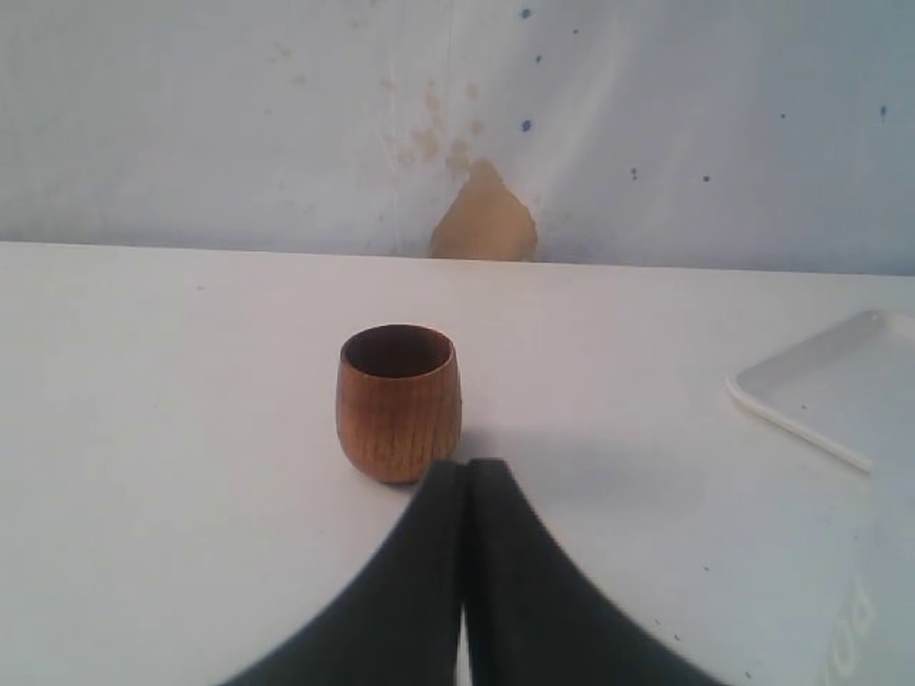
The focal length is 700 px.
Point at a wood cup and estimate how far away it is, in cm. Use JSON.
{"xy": [398, 402], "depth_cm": 37.5}
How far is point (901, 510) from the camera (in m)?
0.40
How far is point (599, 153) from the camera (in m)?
0.67
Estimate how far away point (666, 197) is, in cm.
69.2
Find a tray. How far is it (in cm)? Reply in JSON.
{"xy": [838, 386], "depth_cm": 51.6}
